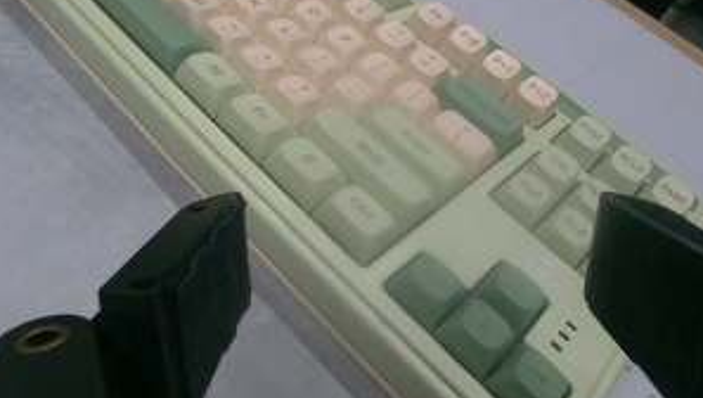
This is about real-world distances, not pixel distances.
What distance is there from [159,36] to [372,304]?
11.6cm

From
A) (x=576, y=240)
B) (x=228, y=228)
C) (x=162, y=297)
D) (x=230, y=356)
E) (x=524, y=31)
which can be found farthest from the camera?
(x=524, y=31)

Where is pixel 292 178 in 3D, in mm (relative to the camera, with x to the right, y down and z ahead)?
(-18, -6, 158)

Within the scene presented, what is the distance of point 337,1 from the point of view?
22.0cm

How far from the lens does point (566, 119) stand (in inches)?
8.45

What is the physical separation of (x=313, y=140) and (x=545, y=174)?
0.083 m

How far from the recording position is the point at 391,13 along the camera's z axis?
234mm

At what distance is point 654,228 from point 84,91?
7.45 inches

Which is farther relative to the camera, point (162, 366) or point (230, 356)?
point (230, 356)

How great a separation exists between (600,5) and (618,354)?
0.336m

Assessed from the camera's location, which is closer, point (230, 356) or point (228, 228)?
point (228, 228)

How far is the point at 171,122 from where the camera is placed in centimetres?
16.9

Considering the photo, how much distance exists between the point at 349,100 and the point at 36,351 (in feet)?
0.444

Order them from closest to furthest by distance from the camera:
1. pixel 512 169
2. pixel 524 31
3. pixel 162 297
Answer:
pixel 162 297 < pixel 512 169 < pixel 524 31

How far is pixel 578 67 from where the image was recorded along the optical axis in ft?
1.044

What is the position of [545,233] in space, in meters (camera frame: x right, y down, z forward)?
(0.066, 0.012, 0.172)

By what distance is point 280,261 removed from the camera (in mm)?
156

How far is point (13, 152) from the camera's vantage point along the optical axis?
6.60 inches

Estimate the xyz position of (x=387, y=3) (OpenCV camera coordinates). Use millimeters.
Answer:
(16, -87, 232)

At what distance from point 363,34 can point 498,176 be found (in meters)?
0.083

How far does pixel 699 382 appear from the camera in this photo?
0.229ft

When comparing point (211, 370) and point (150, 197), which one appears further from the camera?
point (150, 197)

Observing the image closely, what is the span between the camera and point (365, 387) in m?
0.149
